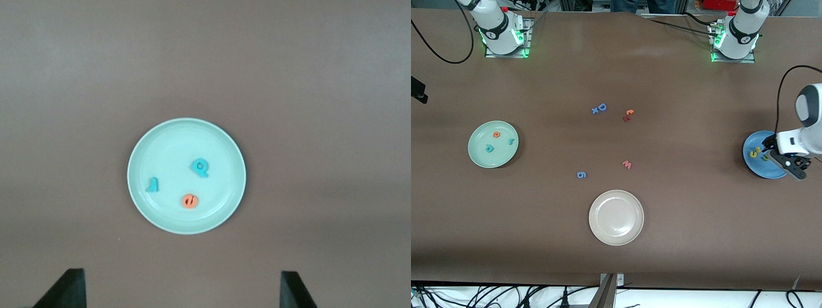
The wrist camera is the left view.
estimated width of the green plate at 223,142	199 millimetres
distance camera to the green plate at 223,142	557 millimetres
